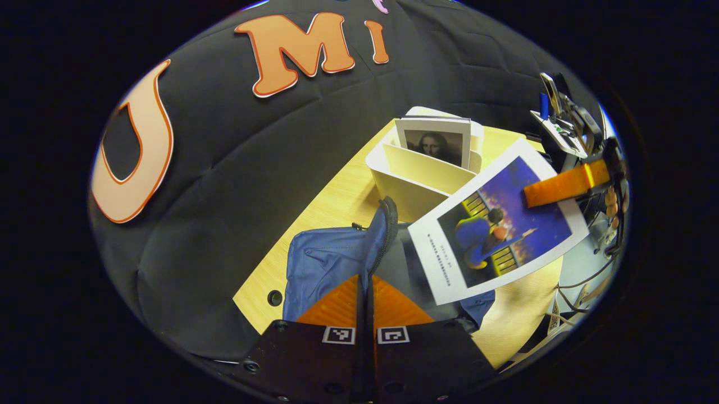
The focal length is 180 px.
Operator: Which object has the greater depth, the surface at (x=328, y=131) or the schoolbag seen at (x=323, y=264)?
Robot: the surface at (x=328, y=131)
